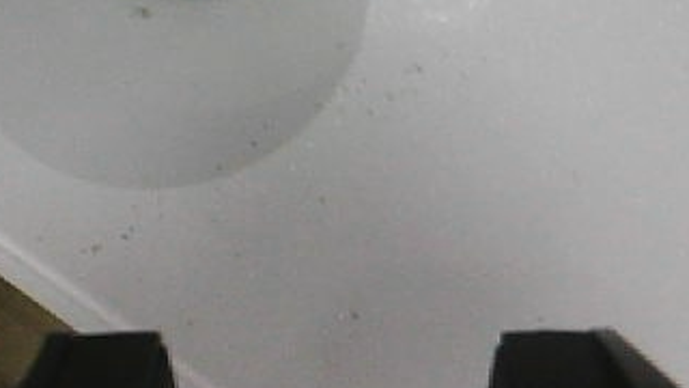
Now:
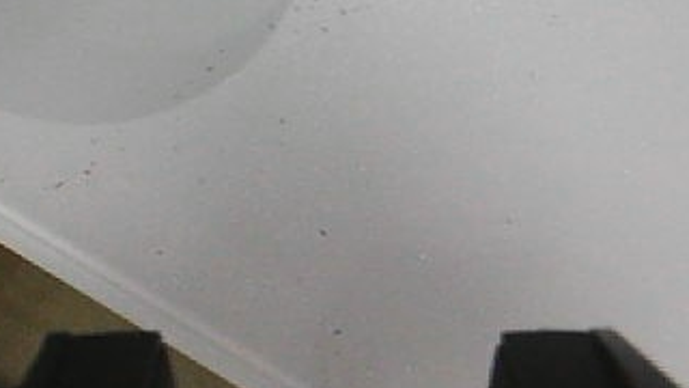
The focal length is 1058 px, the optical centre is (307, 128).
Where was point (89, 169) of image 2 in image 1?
[130, 237]
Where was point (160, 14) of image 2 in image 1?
[210, 86]
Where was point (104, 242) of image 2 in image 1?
[140, 312]
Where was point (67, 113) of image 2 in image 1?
[113, 179]
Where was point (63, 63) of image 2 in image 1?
[112, 129]
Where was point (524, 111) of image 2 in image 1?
[564, 212]
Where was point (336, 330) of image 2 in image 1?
out of view
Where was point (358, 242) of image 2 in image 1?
[392, 332]
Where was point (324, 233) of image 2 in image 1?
[358, 321]
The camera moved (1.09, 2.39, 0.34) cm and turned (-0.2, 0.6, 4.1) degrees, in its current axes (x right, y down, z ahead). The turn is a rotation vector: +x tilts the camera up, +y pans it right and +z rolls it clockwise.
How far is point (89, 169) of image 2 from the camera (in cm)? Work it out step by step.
Match in image 1: (130, 237)
Lens distortion: small
Corrected for the turn = (130, 237) rotated by (0.2, -0.6, -4.1) degrees = (127, 246)
Shift in y = 246 − 169 = 77 px
Pixels from centre = 246 − 128 = 118 px
Depth = (focal length × move down − pixels from centre × move ahead) ÷ shift = (1058 × 2.39 − 118 × 0.34) ÷ 77 = (2528.62 − 40.12) ÷ 77 = 2488.5 ÷ 77 = 32.3 cm
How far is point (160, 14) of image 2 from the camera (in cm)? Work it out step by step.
Match in image 1: (210, 86)
Lens distortion: small
Corrected for the turn = (210, 86) rotated by (0.2, -0.6, -4.1) degrees = (196, 90)
Shift in y = 90 − 14 = 76 px
Pixels from centre = 90 − 128 = -38 px
Depth = (focal length × move down − pixels from centre × move ahead) ÷ shift = (1058 × 2.39 − (-38) × 0.34) ÷ 76 = (2528.62 − (-12.92)) ÷ 76 = 2541.54 ÷ 76 = 33.4 cm
